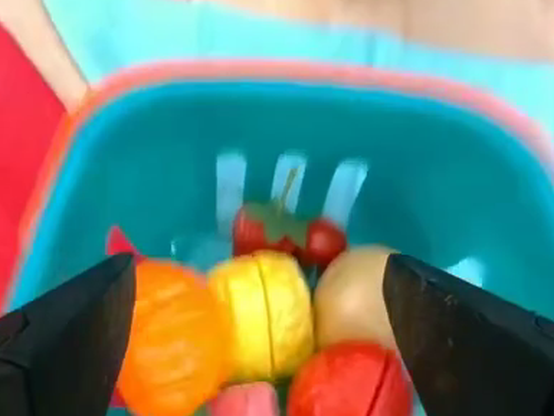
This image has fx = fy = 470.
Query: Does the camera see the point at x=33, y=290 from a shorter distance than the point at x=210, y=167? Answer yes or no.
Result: Yes.
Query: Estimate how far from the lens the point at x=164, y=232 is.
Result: About 0.217 meters.
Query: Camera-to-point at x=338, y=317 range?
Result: About 0.195 meters.
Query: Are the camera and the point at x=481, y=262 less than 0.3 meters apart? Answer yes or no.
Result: Yes.
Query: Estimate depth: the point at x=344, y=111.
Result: About 0.177 meters.
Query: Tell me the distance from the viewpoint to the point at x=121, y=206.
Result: About 0.176 meters.
